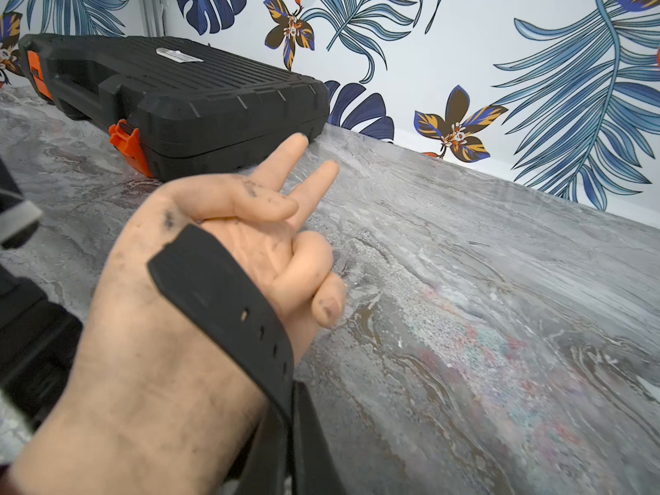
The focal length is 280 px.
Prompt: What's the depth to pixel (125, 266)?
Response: 0.088 m

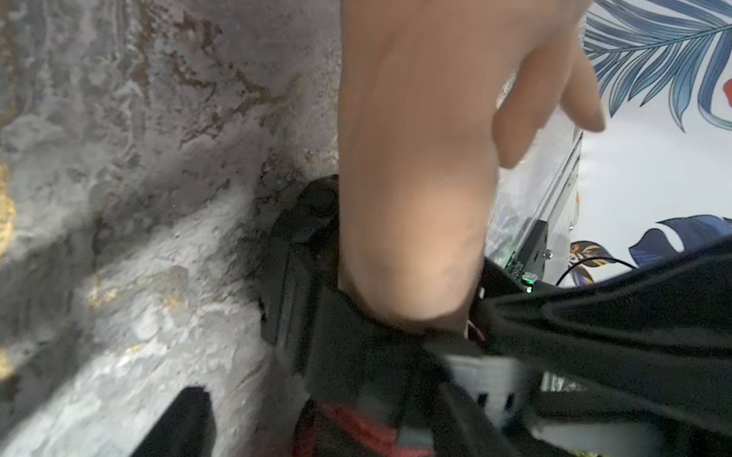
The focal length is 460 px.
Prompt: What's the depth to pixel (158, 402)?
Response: 0.119 m

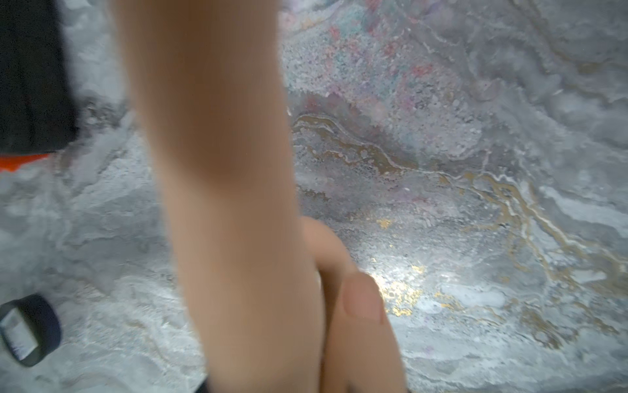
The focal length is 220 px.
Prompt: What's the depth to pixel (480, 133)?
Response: 0.146 m

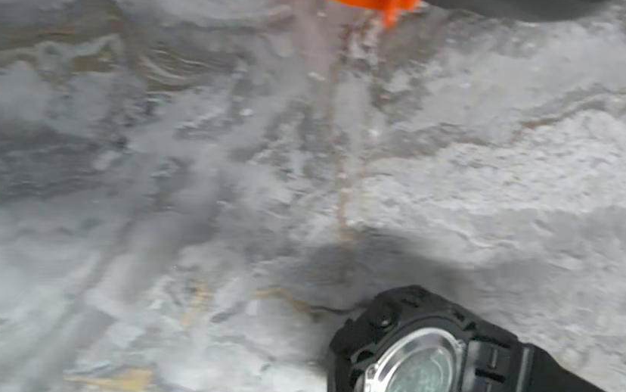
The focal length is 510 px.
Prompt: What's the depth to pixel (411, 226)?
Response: 0.174 m

